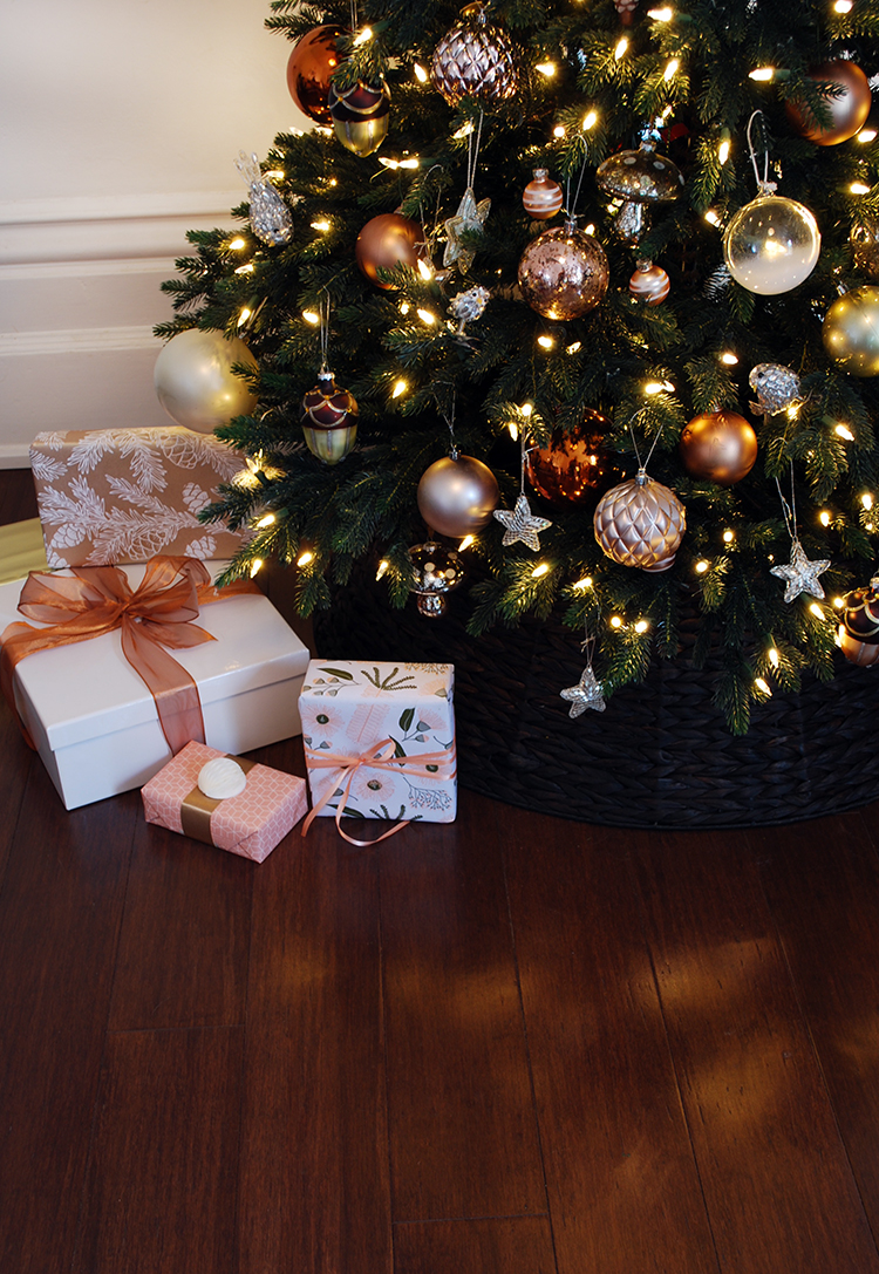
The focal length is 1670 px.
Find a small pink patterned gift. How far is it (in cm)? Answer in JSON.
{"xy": [230, 813], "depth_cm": 206.3}
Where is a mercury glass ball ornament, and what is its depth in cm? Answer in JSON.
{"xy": [203, 380], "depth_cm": 204.1}
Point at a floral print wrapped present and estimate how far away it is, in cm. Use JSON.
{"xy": [130, 495], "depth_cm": 229.3}
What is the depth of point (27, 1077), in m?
1.862
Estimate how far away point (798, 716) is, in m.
2.018
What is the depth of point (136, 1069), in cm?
186.7
